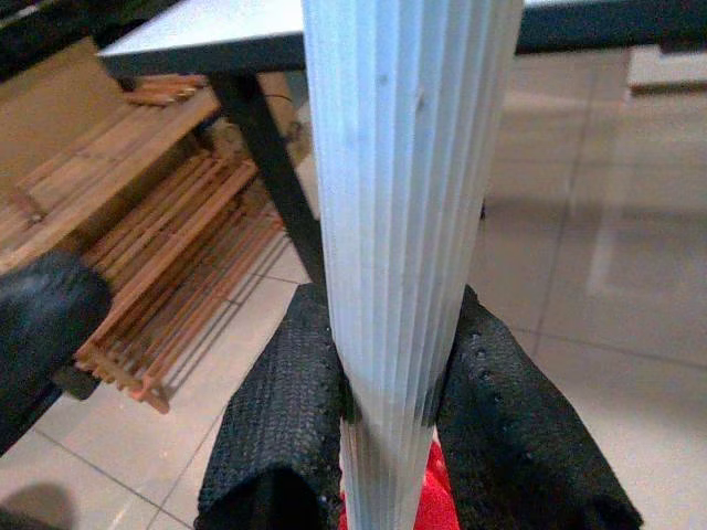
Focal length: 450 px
What is the depth value of pixel (467, 245)? 62 millimeters
Checking: how far is pixel (474, 375) from my camera right now? 69 millimeters
Let me know the depth of pixel (429, 226). 56 millimeters
Quick one: depth of pixel (154, 250)? 927 millimeters
Distance of pixel (299, 325) from the lens? 74 millimeters
depth from camera for pixel (347, 454) 92 millimeters
